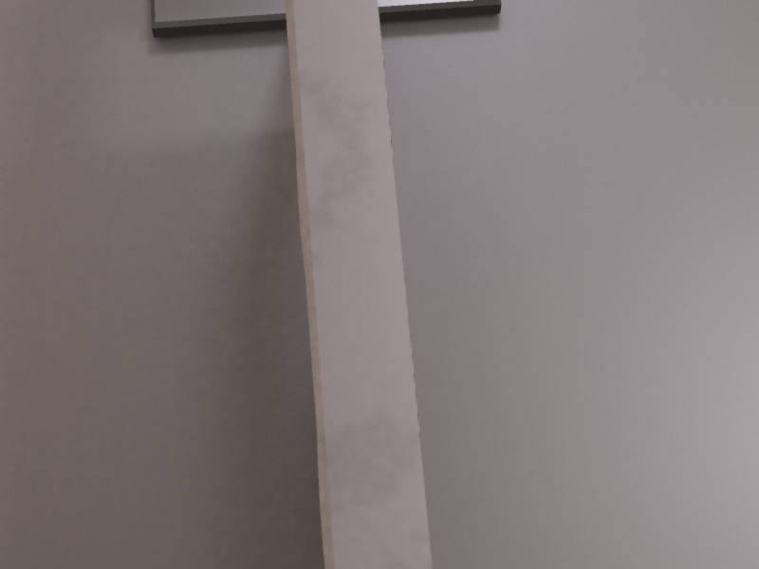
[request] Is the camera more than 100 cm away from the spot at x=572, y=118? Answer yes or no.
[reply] no
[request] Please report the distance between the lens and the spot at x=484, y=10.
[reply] 72.6 cm
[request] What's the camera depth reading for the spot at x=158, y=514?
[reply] 64.2 cm
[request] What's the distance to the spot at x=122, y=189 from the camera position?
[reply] 69.7 cm
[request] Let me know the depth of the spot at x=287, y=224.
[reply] 69.1 cm
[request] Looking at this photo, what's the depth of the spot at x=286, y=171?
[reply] 70.1 cm
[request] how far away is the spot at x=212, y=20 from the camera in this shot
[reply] 71.6 cm
